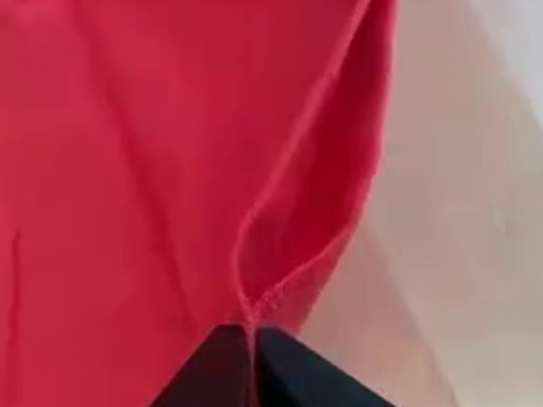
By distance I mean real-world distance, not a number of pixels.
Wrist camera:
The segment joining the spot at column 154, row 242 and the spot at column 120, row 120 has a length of 0.043 meters.
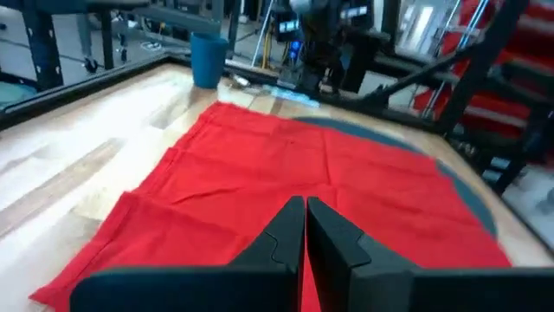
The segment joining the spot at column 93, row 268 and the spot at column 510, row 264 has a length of 0.455 meters.
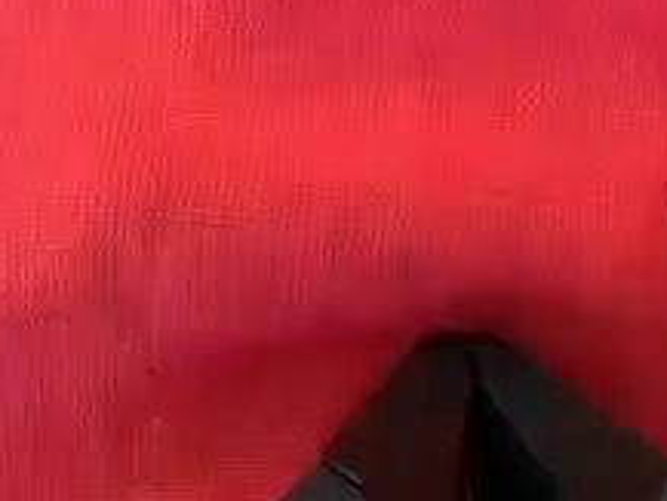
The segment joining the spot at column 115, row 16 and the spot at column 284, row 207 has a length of 0.026 meters.
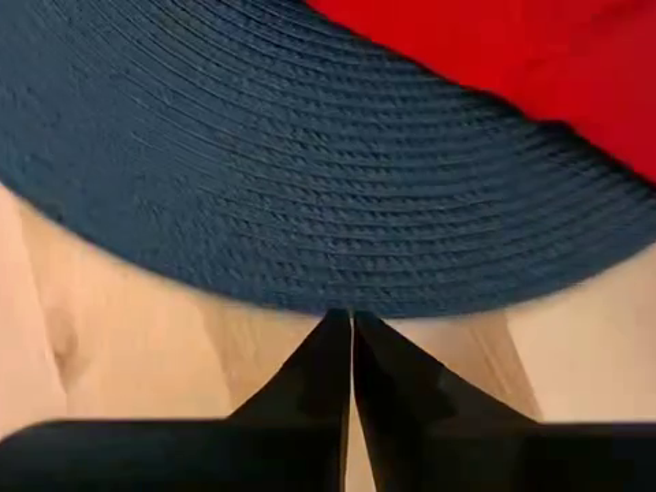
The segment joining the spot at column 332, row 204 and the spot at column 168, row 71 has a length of 0.070 meters.
